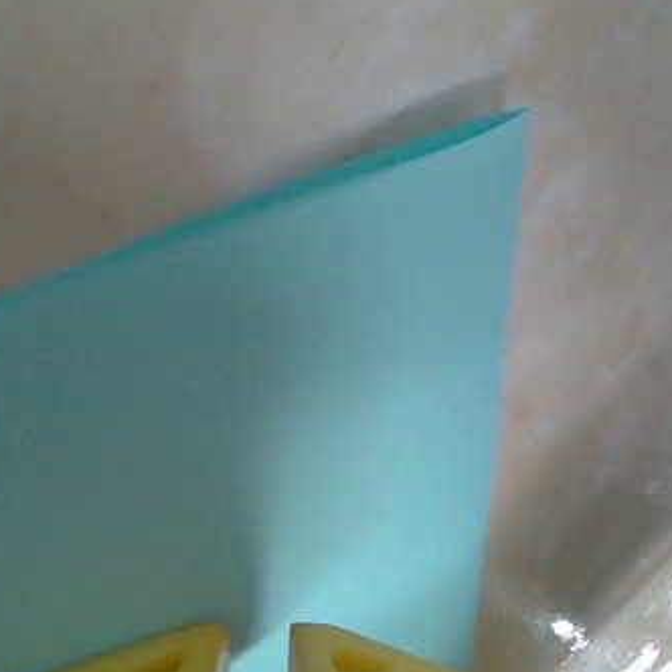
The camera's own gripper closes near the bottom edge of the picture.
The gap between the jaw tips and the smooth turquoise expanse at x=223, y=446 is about 0.029 meters.
